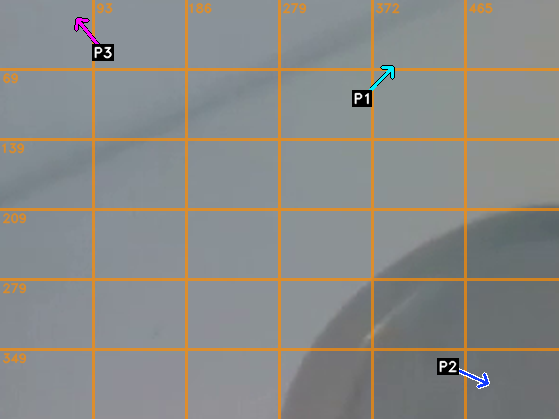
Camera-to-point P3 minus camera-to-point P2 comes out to 386 mm.
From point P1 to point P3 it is 244 mm.
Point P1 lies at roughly 774 mm from the camera.
